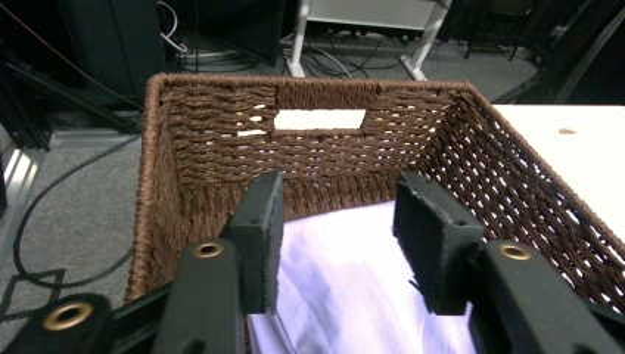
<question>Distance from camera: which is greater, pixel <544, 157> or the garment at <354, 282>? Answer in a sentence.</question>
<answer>From the camera's viewpoint, the farther of pixel <544, 157> and the garment at <354, 282> is pixel <544, 157>.</answer>
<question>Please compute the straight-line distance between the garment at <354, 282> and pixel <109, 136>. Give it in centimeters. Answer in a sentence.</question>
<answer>Between the garment at <354, 282> and pixel <109, 136>, the distance is 124.7 cm.</answer>
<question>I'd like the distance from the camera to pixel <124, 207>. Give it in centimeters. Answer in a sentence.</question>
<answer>In this image, the depth of pixel <124, 207> is roughly 102.3 cm.</answer>
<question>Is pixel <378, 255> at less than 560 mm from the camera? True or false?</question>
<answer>true</answer>
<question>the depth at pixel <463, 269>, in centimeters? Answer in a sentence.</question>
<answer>The distance from the camera to pixel <463, 269> is 7.5 cm.</answer>
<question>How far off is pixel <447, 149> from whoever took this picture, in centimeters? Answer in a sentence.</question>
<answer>In this image, the depth of pixel <447, 149> is roughly 31.1 cm.</answer>
